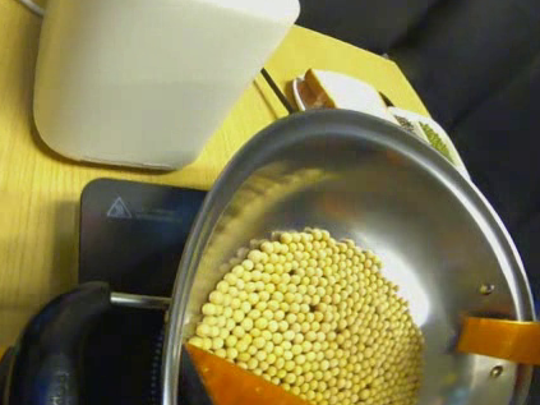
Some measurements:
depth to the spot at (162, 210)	21.8 cm.
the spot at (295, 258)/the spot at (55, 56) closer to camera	The spot at (55, 56).
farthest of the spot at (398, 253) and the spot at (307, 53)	The spot at (307, 53).
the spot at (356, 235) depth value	28.9 cm.
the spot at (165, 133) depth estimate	25.7 cm.
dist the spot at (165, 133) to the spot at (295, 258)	12.4 cm.
